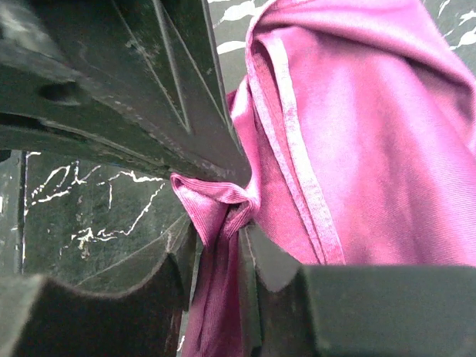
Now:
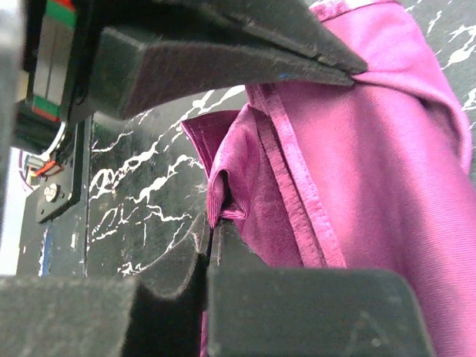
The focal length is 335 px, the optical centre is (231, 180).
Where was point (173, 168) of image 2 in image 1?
hidden
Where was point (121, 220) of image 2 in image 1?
[75, 180]
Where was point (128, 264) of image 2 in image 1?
[87, 230]
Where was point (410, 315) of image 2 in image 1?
on the gripper
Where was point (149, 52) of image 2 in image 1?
moved
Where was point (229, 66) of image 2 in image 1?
moved
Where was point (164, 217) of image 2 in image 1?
[137, 178]
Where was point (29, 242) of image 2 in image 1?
out of view
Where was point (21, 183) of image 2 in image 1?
out of view
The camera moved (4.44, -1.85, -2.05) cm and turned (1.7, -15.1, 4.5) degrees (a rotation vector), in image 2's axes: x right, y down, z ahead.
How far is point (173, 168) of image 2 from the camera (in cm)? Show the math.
Match in image 1: hidden, so can't triangulate
Estimated depth: about 24.3 cm
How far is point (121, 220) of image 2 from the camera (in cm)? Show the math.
Match in image 1: (75, 180)
Lens distortion: small
With the camera's turn undone = (75, 180) rotated by (-1.7, 15.1, -4.5) degrees = (173, 198)
Parallax in x = 173 - 121 = 52 px
Pixels from centre = 173 - 231 = -58 px
Depth = (focal length * move right - pixels from centre * move ahead) / parallax = (335 * 4.44 - (-58) * (-2.05)) / 52 = (1487.4 - 118.9) / 52 = 1368.5 / 52 = 26.3 cm
